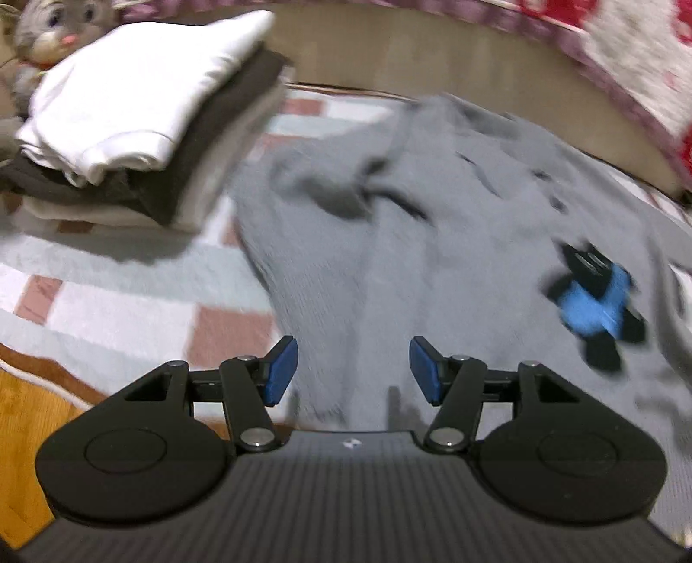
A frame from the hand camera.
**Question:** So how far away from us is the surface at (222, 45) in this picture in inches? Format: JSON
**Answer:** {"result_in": 10.1}

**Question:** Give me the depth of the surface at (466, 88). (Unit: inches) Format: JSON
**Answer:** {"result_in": 19.5}

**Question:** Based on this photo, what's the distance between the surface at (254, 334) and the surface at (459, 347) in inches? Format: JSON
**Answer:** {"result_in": 6.3}

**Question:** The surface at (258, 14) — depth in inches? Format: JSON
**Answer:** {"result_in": 12.5}

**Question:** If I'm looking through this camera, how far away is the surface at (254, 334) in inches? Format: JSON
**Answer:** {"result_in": 9.3}

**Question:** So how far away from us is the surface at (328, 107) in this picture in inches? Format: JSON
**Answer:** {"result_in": 18.1}

